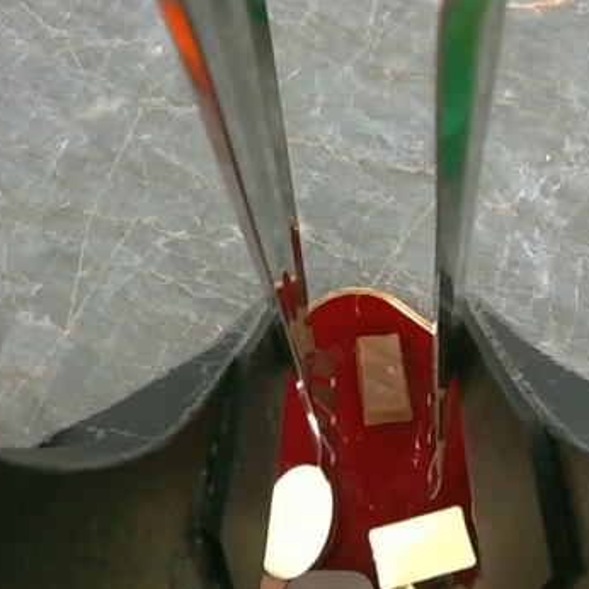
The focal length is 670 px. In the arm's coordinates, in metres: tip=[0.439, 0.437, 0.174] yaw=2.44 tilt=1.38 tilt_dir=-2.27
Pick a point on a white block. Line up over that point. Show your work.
White block: at (426, 547)
Spot straight below the gripper: (374, 438)
Offset right in the image ≈ 0.019 m
Offset up in the image ≈ -0.041 m
Image right, in the arm's axes = (cos(yaw), sin(yaw)) = (cos(2.44), sin(2.44)) = (-0.764, 0.645)
Image up, in the arm's axes = (-sin(yaw), cos(yaw)) = (-0.645, -0.764)
Move = offset right × image right + offset up × image up = 0.019 × (-0.764, 0.645) + (-0.041) × (-0.645, -0.764) = (0.012, 0.044) m
Goal = tip + move = (0.439, 0.437) + (0.012, 0.044) = (0.451, 0.481) m
Distance to move = √(0.012² + 0.044²) = 0.046 m
Lined up before moving (within 0.02 m)? 0.046 ≥ 0.02, so no
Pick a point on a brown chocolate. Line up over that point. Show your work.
Brown chocolate: at (380, 370)
Spot straight below the gripper: (374, 438)
Offset right in the image ≈ 0.002 m
Offset up in the image ≈ 0.025 m
Image right, in the arm's axes = (cos(yaw), sin(yaw)) = (cos(2.44), sin(2.44)) = (-0.764, 0.645)
Image up, in the arm's axes = (-sin(yaw), cos(yaw)) = (-0.645, -0.764)
Move = offset right × image right + offset up × image up = 0.002 × (-0.764, 0.645) + 0.025 × (-0.645, -0.764) = (-0.018, -0.018) m
Goal = tip + move = (0.439, 0.437) + (-0.018, -0.018) = (0.421, 0.419) m
Distance to move = √((-0.018)² + (-0.018)²) = 0.025 m
Lined up before moving (within 0.02 m)? 0.025 ≥ 0.02, so no
